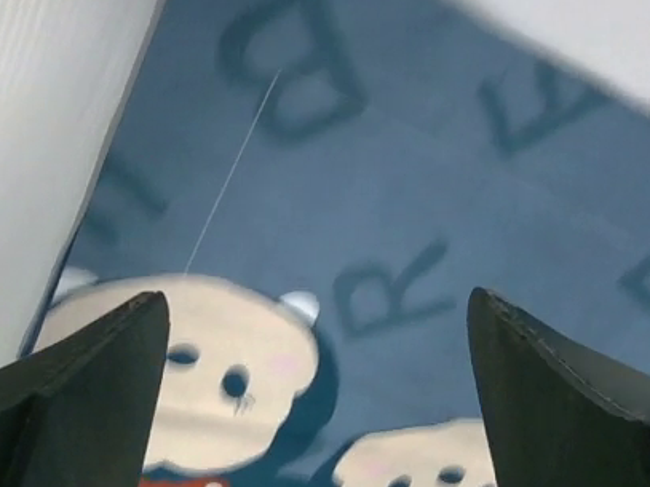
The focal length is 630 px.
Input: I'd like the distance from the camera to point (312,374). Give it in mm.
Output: 313 mm from the camera.
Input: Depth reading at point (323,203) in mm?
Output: The camera is 262 mm from point (323,203).
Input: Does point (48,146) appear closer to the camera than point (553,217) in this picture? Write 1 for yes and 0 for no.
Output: 1
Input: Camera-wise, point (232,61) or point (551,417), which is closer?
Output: Point (551,417) is in front.
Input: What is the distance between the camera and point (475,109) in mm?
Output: 249 mm.
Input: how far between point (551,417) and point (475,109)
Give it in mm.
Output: Approximately 174 mm.
